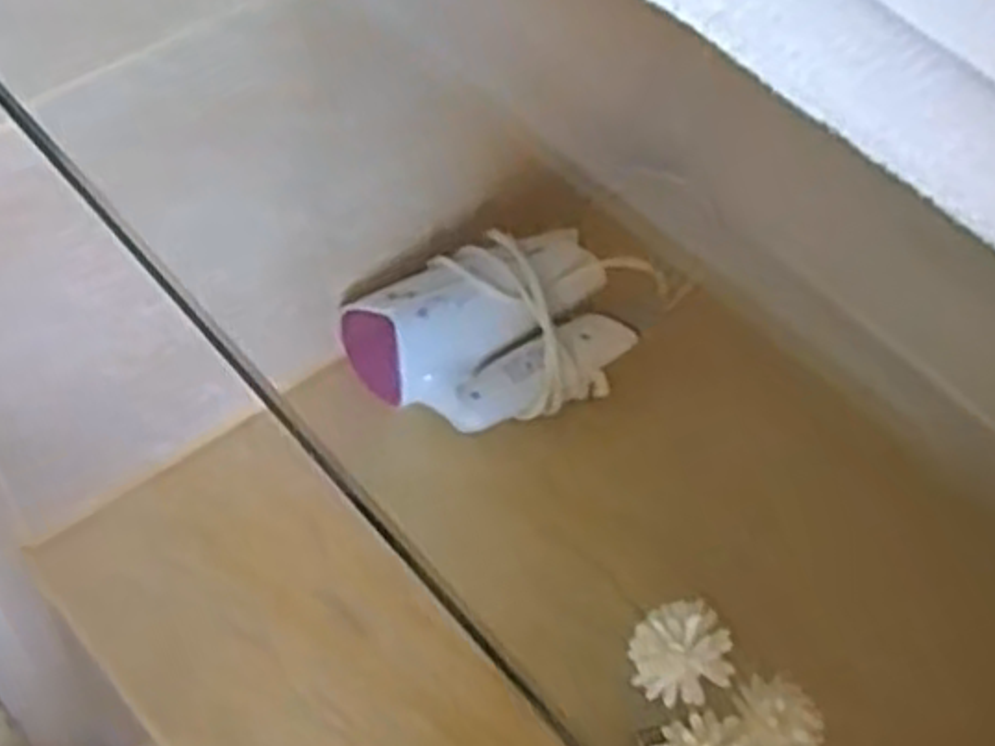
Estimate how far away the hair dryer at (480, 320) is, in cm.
71.1
